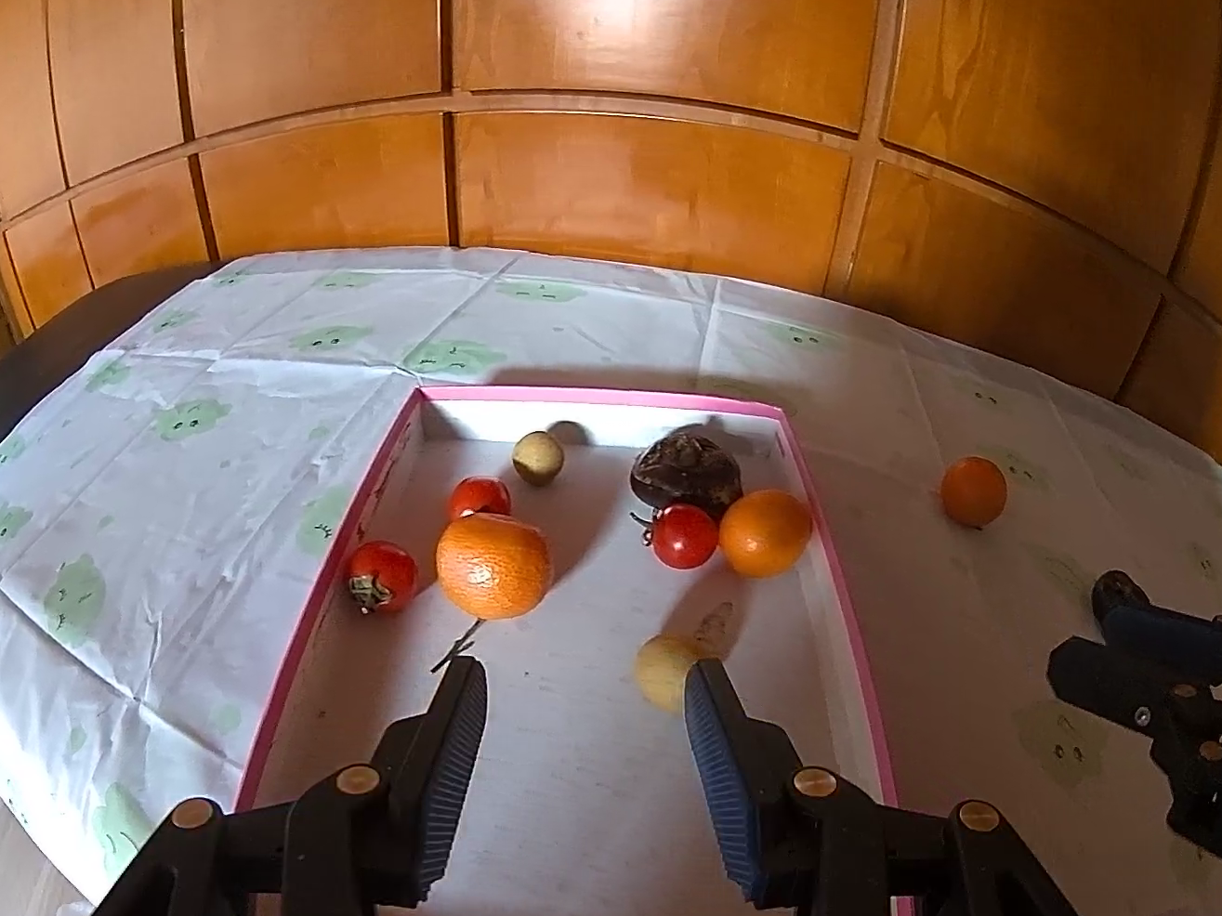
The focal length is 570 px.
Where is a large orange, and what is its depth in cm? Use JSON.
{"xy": [492, 558], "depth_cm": 18.9}
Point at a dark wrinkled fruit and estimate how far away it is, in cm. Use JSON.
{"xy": [692, 470], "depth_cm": 23.6}
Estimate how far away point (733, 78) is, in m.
0.36
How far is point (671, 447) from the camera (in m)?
0.25
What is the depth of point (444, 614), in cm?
21.2
